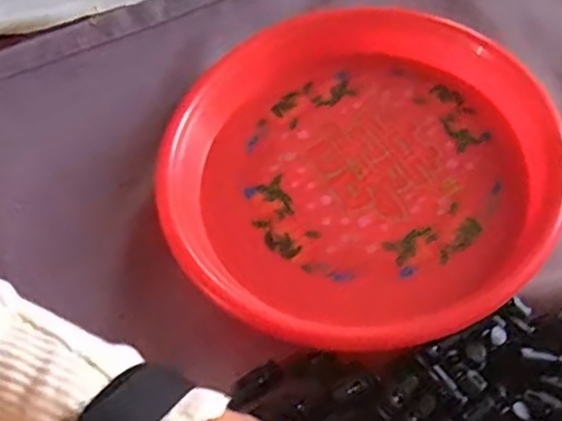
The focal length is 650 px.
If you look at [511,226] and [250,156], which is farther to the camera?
[250,156]

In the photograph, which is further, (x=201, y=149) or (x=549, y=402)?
(x=201, y=149)

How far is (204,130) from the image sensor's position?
46.2cm

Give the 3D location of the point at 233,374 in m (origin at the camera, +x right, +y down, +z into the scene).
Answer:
(-0.027, 0.093, 0.375)

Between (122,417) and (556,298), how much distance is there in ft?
0.810

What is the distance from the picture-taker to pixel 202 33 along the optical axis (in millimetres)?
539

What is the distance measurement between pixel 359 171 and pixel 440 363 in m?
0.146

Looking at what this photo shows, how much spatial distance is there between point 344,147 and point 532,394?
0.204m

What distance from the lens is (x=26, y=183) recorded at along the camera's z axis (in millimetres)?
501

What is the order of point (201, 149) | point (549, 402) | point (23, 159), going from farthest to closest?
point (23, 159), point (201, 149), point (549, 402)

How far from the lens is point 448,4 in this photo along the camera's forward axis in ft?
1.607

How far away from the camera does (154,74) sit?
53.1 centimetres

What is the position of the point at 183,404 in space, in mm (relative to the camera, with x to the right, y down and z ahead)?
(-39, 79, 272)

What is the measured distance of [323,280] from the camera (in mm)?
399

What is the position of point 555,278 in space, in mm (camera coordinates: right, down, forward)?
(163, 40, 372)

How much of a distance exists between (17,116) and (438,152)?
1.049 feet

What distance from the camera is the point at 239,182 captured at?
0.446 meters

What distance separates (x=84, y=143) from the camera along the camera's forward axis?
0.508 meters

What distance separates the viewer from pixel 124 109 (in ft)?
1.698

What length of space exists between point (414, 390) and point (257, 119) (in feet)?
0.747

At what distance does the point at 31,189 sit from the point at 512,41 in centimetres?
36.7

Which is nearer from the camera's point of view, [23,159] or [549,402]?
[549,402]

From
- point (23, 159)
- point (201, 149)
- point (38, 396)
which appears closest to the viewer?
point (38, 396)
